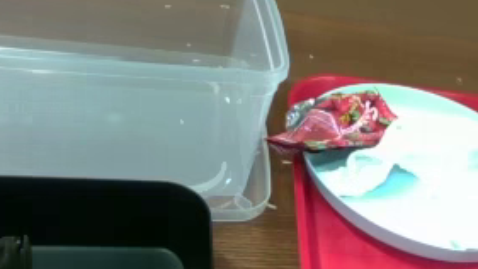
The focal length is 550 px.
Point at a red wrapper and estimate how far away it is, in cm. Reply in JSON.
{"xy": [344, 120], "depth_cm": 41.2}
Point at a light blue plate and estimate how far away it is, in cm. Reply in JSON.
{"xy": [375, 211], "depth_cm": 35.9}
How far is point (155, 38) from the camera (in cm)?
47.2
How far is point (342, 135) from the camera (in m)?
0.393
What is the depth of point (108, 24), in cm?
46.3
